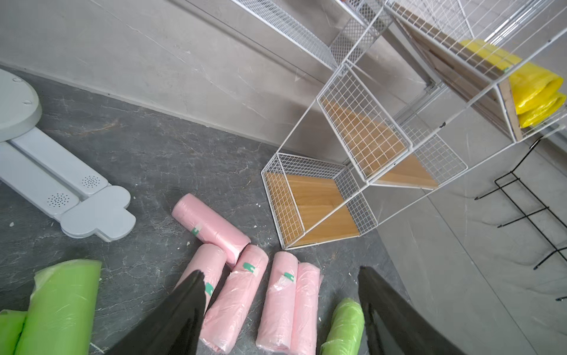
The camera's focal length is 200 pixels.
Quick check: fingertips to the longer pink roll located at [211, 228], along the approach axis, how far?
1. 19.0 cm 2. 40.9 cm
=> 1.
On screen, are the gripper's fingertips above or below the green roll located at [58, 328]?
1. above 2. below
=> 1.
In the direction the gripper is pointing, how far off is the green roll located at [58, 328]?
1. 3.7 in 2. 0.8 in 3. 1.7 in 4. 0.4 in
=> 3.
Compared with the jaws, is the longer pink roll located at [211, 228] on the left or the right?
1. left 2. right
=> 1.
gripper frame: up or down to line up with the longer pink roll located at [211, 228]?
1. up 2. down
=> 2.
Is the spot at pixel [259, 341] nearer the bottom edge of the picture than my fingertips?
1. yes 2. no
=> 1.
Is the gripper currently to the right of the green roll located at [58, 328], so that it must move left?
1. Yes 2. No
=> 1.
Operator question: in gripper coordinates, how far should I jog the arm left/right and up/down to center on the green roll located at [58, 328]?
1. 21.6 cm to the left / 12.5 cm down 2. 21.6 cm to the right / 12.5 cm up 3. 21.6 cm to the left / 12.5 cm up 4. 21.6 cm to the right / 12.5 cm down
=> 1.
